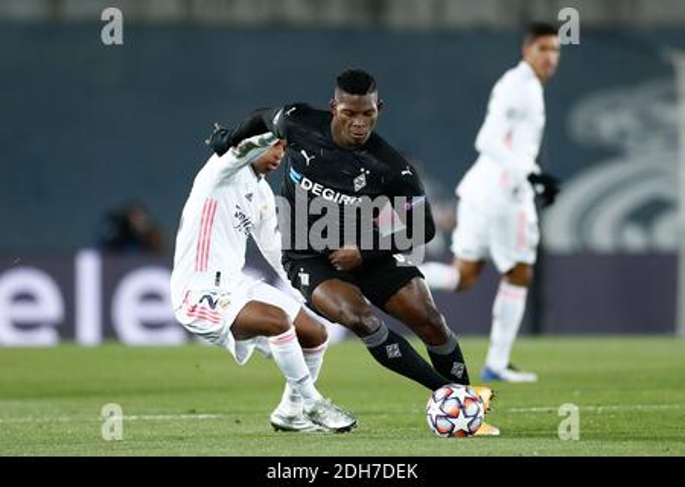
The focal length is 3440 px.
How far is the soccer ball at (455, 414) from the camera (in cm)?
1868.7
